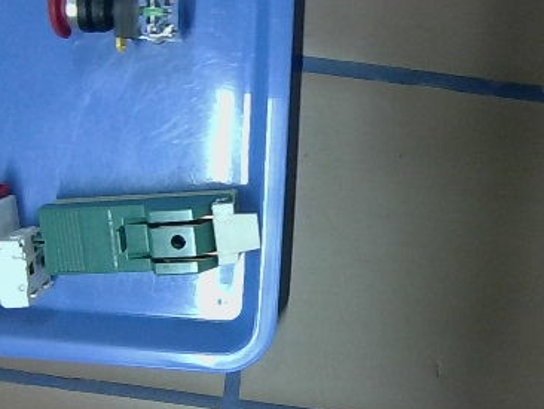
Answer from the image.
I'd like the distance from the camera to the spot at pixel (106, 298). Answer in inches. 19 inches
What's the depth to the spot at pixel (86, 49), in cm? 44 centimetres
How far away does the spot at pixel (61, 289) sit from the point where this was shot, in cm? 47 centimetres
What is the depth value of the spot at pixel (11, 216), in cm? 45 centimetres
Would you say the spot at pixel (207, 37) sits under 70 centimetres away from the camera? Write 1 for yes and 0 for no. 1
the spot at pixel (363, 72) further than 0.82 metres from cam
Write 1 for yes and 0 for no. 0
